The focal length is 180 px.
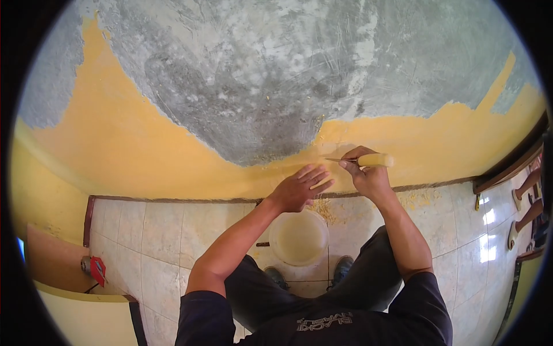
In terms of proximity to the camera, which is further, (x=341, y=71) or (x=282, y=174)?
(x=282, y=174)

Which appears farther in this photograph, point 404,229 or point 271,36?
point 404,229

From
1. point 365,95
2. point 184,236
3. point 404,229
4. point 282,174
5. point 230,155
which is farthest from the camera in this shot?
point 184,236

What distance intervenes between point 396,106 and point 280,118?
0.221 meters

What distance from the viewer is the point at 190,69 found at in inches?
7.99

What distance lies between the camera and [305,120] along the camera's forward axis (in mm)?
317

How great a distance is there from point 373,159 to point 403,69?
0.155 m

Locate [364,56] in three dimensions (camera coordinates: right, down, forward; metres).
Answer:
(0.116, -0.158, 0.179)

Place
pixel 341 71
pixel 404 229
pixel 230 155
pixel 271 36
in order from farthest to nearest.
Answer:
pixel 230 155 → pixel 404 229 → pixel 341 71 → pixel 271 36

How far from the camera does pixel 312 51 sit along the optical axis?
18.5 cm

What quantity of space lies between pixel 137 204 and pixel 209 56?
134.4 centimetres

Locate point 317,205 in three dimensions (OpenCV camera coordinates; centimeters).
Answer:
(18.6, 15.0, 79.1)

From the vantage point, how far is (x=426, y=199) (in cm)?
69.0

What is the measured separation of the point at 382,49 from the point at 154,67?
322 millimetres

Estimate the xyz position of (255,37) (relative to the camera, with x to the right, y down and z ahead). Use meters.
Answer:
(-0.028, -0.164, 0.168)

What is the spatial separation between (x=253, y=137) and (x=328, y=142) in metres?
0.166

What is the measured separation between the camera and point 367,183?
292 millimetres

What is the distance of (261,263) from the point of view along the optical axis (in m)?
0.732

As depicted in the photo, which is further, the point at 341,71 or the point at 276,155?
the point at 276,155

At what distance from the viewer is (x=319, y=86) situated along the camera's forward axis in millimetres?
240

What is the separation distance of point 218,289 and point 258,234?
0.163 meters

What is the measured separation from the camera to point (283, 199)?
42.7 cm

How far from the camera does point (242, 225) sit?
0.382 m
